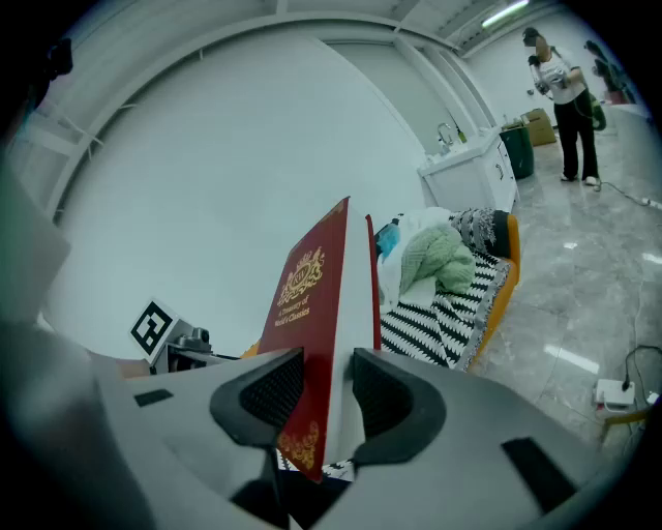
the book at 307,301 depth from viewpoint: 138 mm.
pixel 453,265 distance from lens: 529 mm.
pixel 397,255 camera range: 677 mm.
pixel 434,333 ↔ the book at 307,301 distance: 562 mm.
estimated 3D distance, pixel 268,183 to pixel 453,265: 947 mm.
pixel 390,284 depth (from camera): 720 mm.
depth of pixel 434,333: 481 mm.
